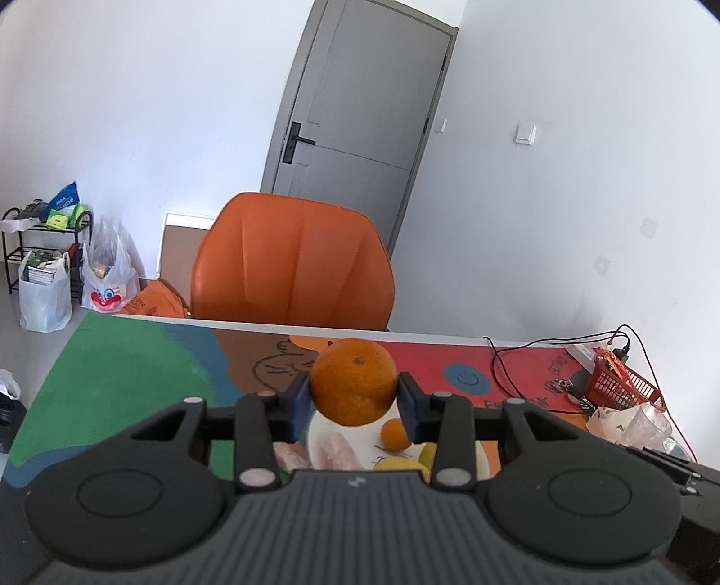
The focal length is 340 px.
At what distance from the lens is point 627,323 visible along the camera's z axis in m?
0.712

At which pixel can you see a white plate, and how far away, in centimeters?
(323,432), 32.7 centimeters

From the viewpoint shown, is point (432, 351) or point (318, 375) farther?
point (432, 351)

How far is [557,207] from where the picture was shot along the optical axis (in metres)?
0.984

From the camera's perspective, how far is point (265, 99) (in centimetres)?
149.5

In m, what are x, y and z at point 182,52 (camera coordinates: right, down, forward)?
(-0.903, -1.290, 1.204)

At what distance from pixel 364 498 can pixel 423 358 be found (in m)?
0.542

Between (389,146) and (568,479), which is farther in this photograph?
(389,146)

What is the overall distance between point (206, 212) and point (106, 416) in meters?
1.644

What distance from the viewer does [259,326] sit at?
21.11 inches

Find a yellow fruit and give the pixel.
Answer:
(404, 465)

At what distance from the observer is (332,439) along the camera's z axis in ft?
1.043

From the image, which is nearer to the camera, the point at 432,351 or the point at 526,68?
the point at 432,351

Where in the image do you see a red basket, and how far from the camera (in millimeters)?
(623,380), 528 millimeters

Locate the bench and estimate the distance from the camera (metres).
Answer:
(135, 360), 0.369 metres

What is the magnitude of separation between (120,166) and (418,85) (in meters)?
1.779

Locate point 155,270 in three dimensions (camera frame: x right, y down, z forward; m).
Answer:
(-1.204, -0.176, 1.742)

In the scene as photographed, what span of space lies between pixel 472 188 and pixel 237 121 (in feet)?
4.096

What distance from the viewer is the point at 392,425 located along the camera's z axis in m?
0.350

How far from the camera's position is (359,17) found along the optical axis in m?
1.383

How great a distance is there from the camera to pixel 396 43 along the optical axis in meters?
1.518
